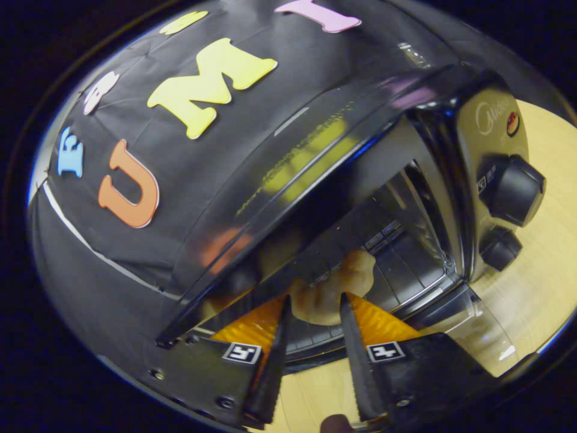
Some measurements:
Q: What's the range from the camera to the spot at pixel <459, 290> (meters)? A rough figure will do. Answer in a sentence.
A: Seen from the camera, the spot at pixel <459, 290> lies at a depth of 0.10 m.
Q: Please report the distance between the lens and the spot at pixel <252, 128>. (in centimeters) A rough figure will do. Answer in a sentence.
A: The spot at pixel <252, 128> sits 49 cm from the camera.
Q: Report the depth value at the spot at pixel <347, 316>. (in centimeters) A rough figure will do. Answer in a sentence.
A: From where the picture was taken, the spot at pixel <347, 316> is about 10 cm away.
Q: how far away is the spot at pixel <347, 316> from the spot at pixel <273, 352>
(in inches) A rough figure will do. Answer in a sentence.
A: The spot at pixel <347, 316> lies at a distance from the spot at pixel <273, 352> of about 2 in.
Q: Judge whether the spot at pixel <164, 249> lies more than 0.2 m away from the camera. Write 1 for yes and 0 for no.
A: 1
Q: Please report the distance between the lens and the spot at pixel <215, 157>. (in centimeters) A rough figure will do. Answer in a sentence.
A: The distance between the lens and the spot at pixel <215, 157> is 52 cm.
